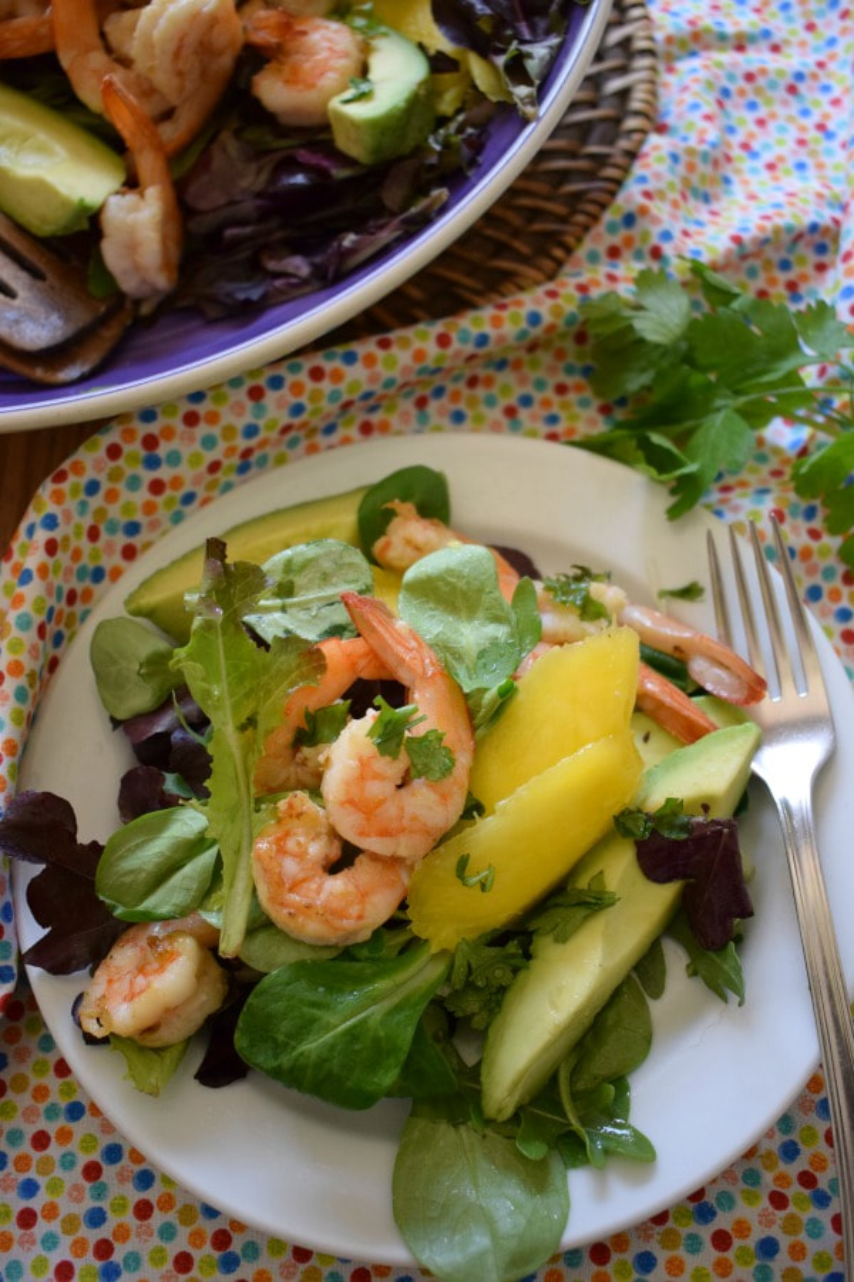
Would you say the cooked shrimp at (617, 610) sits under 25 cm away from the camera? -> no
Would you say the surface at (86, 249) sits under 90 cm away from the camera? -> yes
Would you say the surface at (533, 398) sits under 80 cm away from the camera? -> yes
